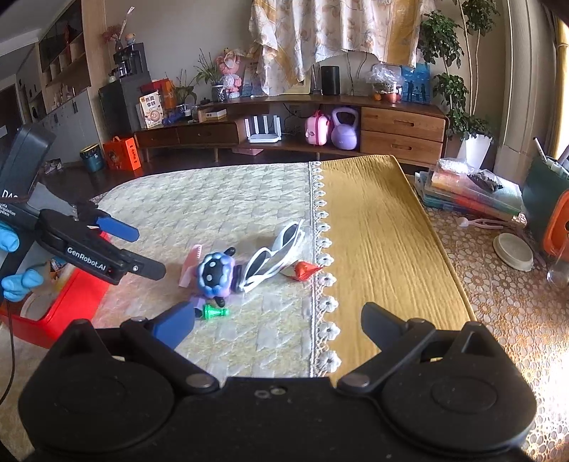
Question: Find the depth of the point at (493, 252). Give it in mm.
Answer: It's roughly 308 millimeters from the lens.

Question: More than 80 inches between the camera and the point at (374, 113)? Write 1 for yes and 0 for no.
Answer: 0

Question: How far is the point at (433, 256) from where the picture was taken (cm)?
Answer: It's 31.1 centimeters away.

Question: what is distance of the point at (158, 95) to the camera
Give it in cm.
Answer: 195.4 centimeters from the camera.

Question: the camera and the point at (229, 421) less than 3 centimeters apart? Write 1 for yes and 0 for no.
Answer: 0

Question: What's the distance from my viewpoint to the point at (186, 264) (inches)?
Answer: Depth: 12.3 inches.

